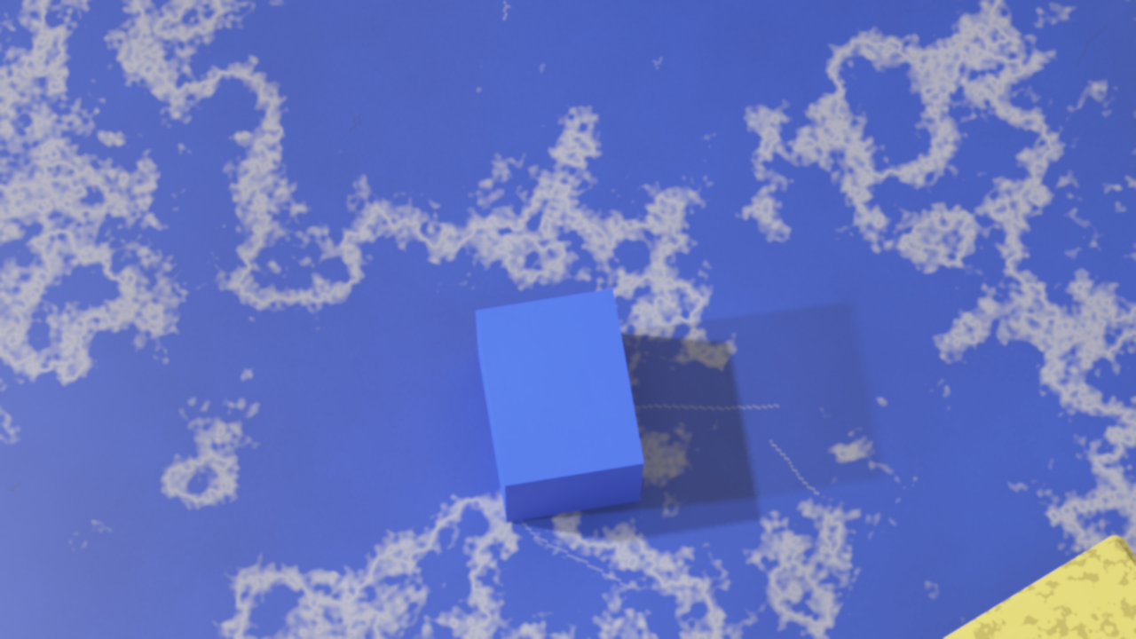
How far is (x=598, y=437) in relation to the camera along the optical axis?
0.977 metres

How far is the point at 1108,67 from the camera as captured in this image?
1049mm

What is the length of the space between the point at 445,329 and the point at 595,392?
0.212 ft

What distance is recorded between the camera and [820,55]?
105.0 centimetres

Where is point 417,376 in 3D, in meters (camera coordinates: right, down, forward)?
(-0.039, 0.015, 1.026)

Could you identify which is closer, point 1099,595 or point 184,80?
point 1099,595

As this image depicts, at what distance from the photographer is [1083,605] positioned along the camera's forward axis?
0.977 meters

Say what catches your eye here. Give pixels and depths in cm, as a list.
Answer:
- block [559, 405]: 97.9 cm

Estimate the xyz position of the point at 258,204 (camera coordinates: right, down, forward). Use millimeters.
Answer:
(-82, -30, 1038)

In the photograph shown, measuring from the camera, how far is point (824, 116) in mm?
1045

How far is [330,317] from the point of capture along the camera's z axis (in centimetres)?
103.0

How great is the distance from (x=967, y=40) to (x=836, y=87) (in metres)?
0.038

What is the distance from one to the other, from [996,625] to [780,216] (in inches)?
5.15

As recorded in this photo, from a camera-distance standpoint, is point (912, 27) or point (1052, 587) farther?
point (912, 27)

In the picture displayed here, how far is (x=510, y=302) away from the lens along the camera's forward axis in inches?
40.60

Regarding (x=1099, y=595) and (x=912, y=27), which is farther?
(x=912, y=27)

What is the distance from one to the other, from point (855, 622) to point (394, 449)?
0.128 m

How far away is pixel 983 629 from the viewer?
975 millimetres
